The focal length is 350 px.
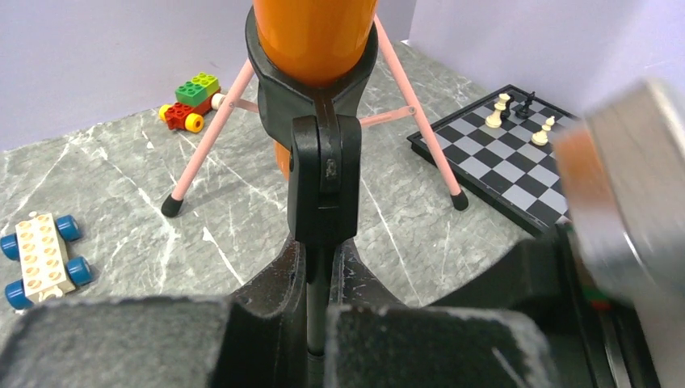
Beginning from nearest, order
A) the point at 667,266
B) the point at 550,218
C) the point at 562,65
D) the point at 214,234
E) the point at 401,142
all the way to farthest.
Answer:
the point at 667,266, the point at 214,234, the point at 550,218, the point at 401,142, the point at 562,65

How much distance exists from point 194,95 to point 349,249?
49.0 centimetres

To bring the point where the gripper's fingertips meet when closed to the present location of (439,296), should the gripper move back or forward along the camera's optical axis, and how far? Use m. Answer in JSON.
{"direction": "forward", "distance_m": 0.230}

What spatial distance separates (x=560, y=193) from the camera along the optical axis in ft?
1.57

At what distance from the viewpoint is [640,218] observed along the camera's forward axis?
0.204 ft

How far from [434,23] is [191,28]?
518mm

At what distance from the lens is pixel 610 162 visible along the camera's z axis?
0.07m

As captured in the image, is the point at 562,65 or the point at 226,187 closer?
the point at 226,187

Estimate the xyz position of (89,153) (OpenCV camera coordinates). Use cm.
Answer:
(-35.0, -5.9, 47.9)

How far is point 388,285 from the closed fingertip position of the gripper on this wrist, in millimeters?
252

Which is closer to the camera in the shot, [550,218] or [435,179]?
[550,218]

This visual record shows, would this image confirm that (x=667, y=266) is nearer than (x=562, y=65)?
Yes

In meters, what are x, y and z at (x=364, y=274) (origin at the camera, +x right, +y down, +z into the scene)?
(0.006, 0.021, 0.096)

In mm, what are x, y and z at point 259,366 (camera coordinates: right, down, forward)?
(-11, 23, 47)

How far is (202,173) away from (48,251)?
0.614ft

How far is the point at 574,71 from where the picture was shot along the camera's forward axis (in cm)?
60.3

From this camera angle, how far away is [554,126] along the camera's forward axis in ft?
1.95

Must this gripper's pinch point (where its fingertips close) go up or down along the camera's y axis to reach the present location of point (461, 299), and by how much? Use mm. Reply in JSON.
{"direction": "down", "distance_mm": 25}

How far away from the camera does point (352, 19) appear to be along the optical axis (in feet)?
0.28

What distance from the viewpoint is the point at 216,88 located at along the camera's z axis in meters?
0.56

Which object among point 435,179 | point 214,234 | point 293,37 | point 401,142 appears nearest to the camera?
point 293,37

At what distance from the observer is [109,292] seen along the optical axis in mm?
348

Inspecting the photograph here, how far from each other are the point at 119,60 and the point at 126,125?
0.307 feet

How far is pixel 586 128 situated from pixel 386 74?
26.54 inches

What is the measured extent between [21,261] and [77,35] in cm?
30.0

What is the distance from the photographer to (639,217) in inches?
2.46

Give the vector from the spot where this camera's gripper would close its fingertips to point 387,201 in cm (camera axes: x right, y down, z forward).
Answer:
(6.7, -1.0, 31.8)
